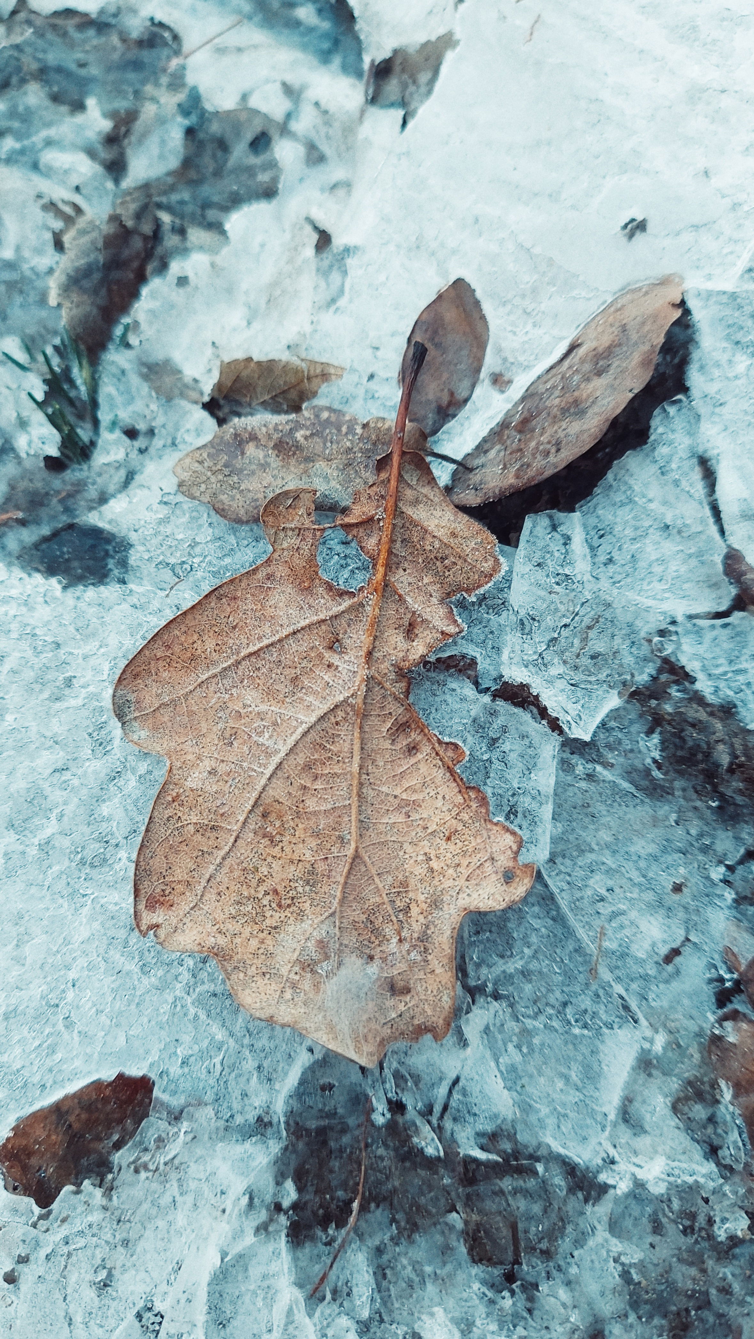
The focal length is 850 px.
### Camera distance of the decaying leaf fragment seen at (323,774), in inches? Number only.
5.5

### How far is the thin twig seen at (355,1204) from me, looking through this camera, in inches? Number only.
5.6

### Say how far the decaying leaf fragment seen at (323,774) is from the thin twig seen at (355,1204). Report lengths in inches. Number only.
2.9

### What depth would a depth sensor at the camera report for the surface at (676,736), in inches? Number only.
5.6

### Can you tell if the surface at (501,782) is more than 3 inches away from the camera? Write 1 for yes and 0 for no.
1

